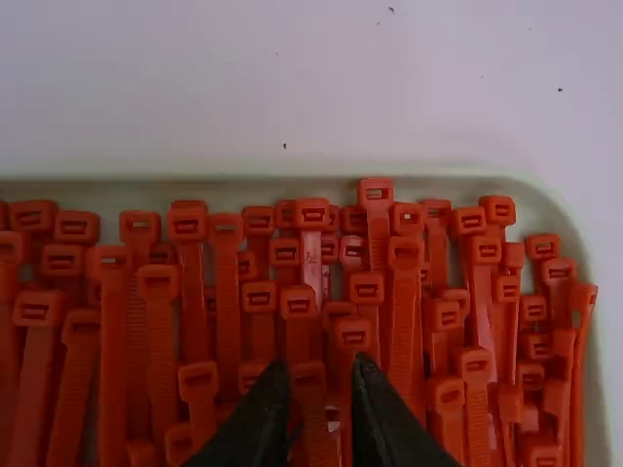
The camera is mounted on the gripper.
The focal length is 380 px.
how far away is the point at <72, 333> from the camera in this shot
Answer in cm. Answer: approx. 8.9cm
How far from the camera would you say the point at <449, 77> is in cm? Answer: approx. 13.3cm
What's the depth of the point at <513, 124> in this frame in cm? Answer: approx. 13.6cm
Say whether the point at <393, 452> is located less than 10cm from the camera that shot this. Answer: yes
